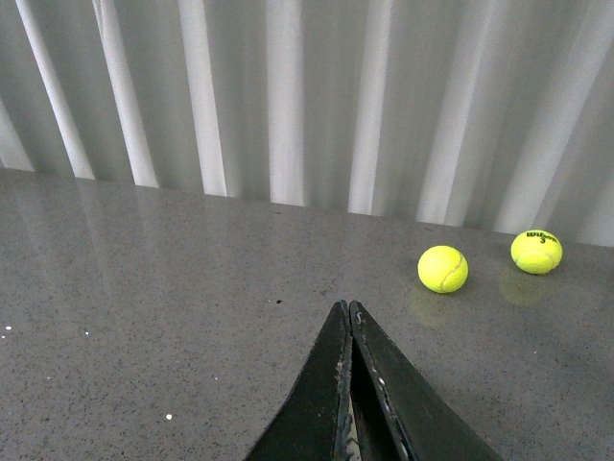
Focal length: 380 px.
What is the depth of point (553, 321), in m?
0.50
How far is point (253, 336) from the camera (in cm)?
46.4
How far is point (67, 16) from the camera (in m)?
0.66
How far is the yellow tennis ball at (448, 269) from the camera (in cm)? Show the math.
True span: about 6.6 cm
Endpoints: (417, 269), (467, 269)
Span in the image = 467 - 417 = 50 px
Distance from the camera = focal length * true span / span in the image = 380 * 6.6 / 50 = 50.2 cm
